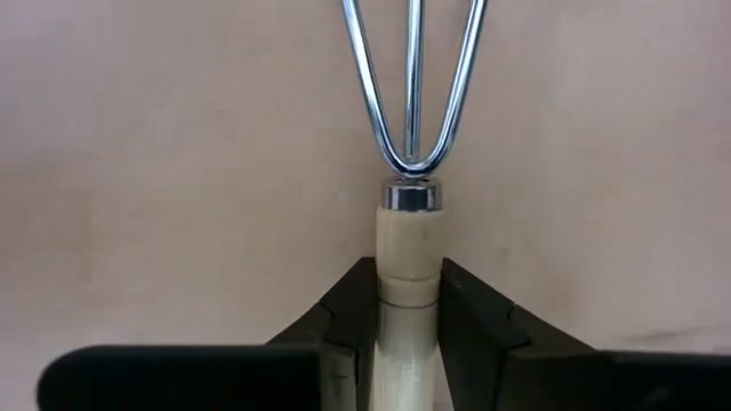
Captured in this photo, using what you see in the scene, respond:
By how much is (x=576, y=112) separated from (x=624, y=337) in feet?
0.227

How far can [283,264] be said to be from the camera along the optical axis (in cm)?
11.0

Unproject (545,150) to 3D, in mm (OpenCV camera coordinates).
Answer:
(51, -17, 106)

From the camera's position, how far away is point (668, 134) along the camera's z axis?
105 millimetres

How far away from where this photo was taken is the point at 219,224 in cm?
11.0

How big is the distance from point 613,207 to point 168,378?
117 millimetres

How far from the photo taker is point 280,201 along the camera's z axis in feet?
0.357

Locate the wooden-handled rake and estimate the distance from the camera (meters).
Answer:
(408, 171), 0.094 meters

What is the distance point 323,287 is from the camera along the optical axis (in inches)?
4.36

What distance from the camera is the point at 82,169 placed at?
10.9 centimetres

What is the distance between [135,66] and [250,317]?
0.081 metres

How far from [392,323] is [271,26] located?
87 millimetres

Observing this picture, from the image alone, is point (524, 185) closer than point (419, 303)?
No

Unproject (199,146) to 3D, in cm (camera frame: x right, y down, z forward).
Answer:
(-5.0, -1.8, 10.8)

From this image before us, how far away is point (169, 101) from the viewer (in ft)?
0.350

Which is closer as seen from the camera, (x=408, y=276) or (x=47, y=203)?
(x=408, y=276)

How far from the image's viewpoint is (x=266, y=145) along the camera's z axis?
0.352ft

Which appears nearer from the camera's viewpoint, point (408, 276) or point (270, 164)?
point (408, 276)
